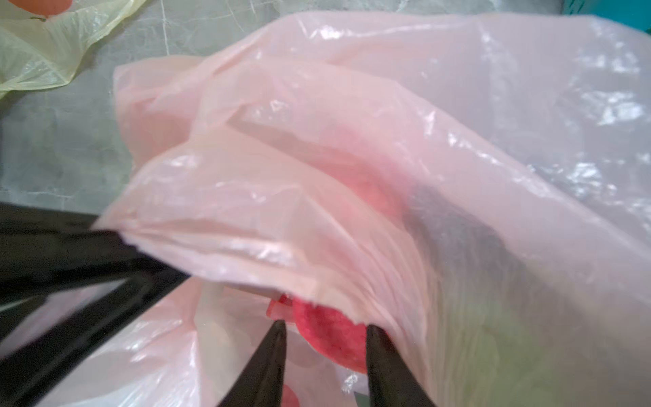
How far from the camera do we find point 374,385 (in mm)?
78

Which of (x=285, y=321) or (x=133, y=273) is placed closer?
(x=133, y=273)

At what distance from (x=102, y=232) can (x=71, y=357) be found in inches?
1.22

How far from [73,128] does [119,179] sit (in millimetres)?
79

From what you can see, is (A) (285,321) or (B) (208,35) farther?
(B) (208,35)

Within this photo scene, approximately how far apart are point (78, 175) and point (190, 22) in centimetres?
17.6

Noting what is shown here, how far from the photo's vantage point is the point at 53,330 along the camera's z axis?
2.30 inches

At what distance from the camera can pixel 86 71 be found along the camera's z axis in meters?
0.236

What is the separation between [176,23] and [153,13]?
33 millimetres

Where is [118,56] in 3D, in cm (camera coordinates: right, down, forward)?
(-21.2, -14.1, 23.5)

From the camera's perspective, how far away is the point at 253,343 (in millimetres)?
159

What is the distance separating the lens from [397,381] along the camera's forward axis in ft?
0.208

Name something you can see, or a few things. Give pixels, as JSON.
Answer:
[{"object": "red apple", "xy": [330, 342]}]

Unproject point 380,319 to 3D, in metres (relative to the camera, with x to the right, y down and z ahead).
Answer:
(0.022, 0.042, 0.088)

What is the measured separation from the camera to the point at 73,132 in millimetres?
223

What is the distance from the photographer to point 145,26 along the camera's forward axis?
239 millimetres

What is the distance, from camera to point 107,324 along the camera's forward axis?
62 mm

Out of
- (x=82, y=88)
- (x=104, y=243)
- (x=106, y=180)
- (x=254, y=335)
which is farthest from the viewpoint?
(x=82, y=88)
